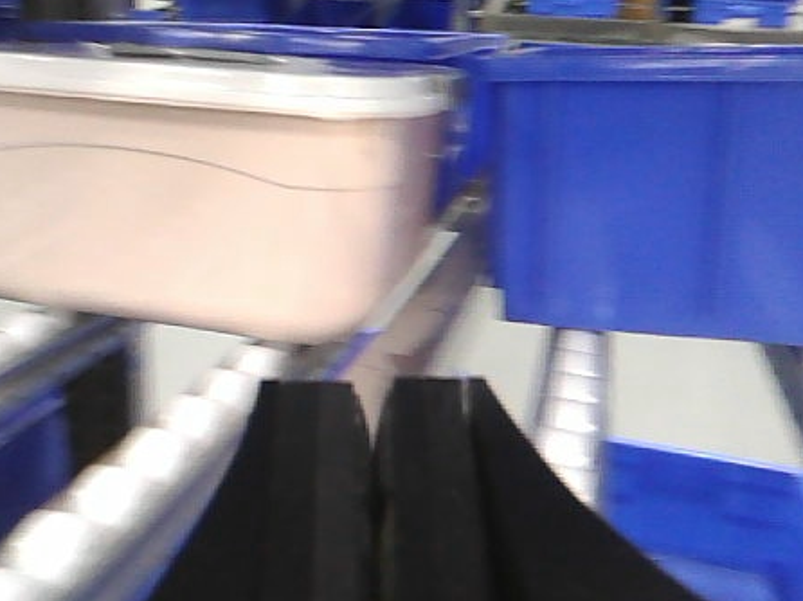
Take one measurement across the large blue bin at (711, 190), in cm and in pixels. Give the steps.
Physical span ≈ 16.7 cm
Edge pixels: (711, 49), (711, 335)
Span in the image = 335 - 49 = 286 px
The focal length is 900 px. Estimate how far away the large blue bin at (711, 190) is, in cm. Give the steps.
Depth = focal length × physical span / span in the image = 900 × 16.7 / 286 = 52.6 cm
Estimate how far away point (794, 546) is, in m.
1.023
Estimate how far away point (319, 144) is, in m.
0.448
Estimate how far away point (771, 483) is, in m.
1.039
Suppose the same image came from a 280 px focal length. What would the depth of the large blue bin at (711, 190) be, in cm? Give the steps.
Depth = focal length × physical span / span in the image = 280 × 16.7 / 286 = 16.3 cm
